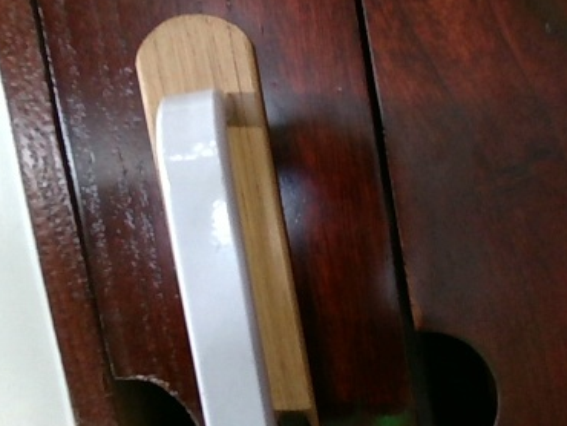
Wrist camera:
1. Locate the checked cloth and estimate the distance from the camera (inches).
This image doesn't seem to have a checked cloth in it.
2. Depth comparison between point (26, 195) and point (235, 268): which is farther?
point (26, 195)
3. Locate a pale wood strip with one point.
(272, 310)
